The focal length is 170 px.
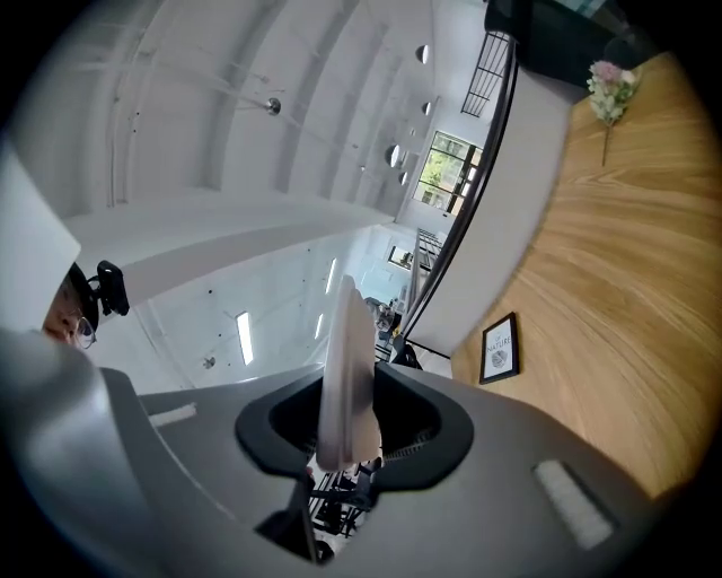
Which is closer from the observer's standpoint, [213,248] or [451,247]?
[451,247]

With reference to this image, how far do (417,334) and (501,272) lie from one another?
0.46m

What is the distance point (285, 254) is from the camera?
4.01 metres

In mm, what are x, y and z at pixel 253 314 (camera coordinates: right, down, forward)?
(-2596, 654, 3638)

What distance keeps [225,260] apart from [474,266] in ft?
4.62

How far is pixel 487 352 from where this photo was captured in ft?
1.58

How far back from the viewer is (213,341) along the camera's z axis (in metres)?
2.72

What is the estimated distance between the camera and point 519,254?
48.9 centimetres

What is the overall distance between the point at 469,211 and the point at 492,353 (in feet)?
1.62

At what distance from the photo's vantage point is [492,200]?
0.47m

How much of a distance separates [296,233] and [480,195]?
1.59 metres

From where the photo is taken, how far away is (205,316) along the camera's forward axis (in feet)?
7.95

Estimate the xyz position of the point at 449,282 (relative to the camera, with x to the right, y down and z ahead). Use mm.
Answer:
(346, -17, 632)

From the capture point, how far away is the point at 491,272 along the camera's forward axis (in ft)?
1.82

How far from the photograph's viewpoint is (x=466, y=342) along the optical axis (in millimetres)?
667

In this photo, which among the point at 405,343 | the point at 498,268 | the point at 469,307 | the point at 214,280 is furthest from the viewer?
the point at 214,280
